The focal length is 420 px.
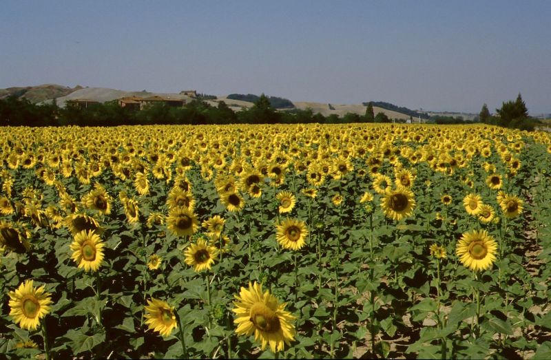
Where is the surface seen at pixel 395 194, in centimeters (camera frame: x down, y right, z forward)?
(18, 148, 513)

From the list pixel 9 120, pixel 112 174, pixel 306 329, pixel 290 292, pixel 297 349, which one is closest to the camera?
pixel 297 349

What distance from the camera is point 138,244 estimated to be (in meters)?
6.49

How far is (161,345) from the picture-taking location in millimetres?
5324

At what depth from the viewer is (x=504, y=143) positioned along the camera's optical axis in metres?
16.6

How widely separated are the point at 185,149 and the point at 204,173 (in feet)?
11.9

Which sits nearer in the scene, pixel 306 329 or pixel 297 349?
pixel 297 349

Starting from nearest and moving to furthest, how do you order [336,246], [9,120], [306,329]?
1. [306,329]
2. [336,246]
3. [9,120]

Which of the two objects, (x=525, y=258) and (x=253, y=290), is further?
(x=525, y=258)

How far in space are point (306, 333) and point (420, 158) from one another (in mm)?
9428

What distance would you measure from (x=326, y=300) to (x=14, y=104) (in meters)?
49.1

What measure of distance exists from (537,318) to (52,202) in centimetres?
919

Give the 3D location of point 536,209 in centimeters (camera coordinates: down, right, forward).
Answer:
(70, 613, 978)

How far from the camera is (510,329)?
371 centimetres

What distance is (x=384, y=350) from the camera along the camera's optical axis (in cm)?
299

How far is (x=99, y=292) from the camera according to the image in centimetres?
464

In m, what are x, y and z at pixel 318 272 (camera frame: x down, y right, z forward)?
(1.10, 0.51, 4.92)

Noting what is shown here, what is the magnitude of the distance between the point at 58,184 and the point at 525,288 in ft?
29.9

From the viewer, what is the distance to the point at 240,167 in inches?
393

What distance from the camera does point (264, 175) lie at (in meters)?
9.38

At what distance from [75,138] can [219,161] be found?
12.1 m

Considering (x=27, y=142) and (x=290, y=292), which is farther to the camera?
(x=27, y=142)

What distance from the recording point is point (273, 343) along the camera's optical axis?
104 inches
